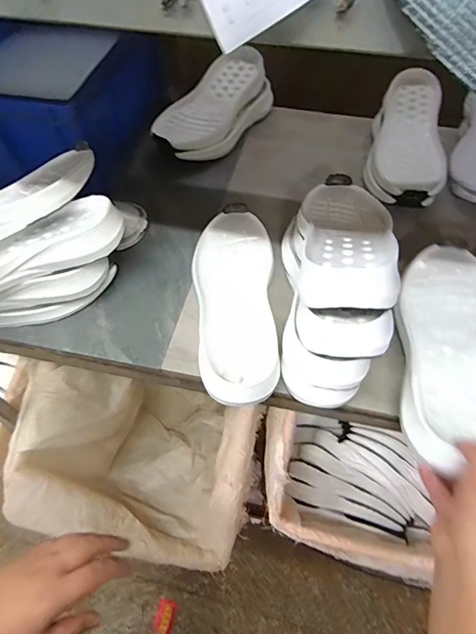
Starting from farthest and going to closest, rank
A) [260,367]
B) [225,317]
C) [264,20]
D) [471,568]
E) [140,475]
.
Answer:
1. [140,475]
2. [225,317]
3. [260,367]
4. [471,568]
5. [264,20]

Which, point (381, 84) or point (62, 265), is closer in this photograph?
point (62, 265)

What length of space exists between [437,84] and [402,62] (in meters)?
0.074

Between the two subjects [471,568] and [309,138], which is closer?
[471,568]

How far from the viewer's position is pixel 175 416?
3.915 feet

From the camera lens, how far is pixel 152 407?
120.5 centimetres

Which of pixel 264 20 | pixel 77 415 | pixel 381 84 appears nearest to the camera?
pixel 264 20

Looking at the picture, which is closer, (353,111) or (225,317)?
(225,317)

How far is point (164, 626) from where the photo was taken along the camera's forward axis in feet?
3.574

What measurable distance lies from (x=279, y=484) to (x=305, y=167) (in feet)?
1.953

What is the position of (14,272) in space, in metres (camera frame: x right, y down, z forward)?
(-0.245, -0.049, 0.448)

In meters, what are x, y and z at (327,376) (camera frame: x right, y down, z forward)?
(0.090, 0.060, 0.413)

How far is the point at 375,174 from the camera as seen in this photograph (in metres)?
0.666

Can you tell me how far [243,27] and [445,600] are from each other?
0.394 m

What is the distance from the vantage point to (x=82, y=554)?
378 mm

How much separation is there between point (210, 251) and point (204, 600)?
3.364 feet

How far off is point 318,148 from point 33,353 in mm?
592

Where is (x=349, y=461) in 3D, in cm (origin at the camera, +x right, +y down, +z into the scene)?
(27.1, 35.1, 99.4)

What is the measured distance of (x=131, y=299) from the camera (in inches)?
21.47

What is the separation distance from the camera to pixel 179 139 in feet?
2.247

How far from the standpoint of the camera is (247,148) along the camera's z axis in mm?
750

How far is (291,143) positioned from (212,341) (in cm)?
47.9

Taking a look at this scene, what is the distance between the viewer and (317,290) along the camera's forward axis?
13.98 inches
